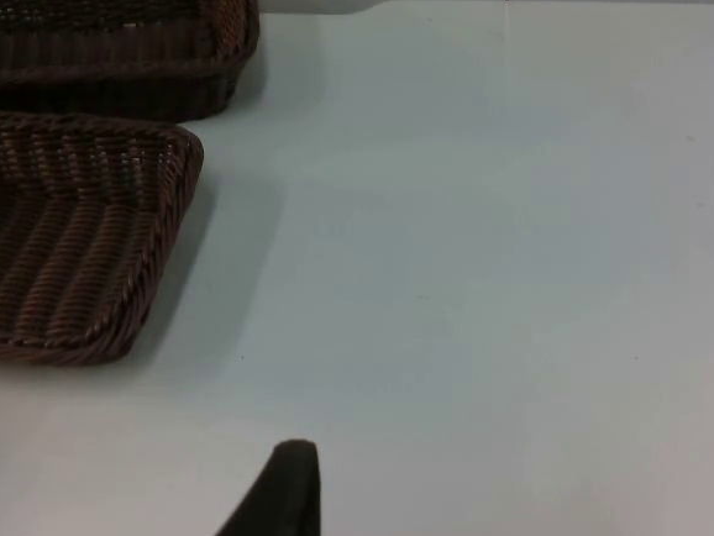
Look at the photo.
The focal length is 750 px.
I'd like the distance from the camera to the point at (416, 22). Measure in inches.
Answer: about 28in
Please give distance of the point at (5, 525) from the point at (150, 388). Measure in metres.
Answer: about 0.10m
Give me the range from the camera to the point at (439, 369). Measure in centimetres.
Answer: about 46cm
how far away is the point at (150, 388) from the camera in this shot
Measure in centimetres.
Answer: about 46cm
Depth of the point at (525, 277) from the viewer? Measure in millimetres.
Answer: about 504mm
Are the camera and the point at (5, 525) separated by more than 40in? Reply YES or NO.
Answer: NO
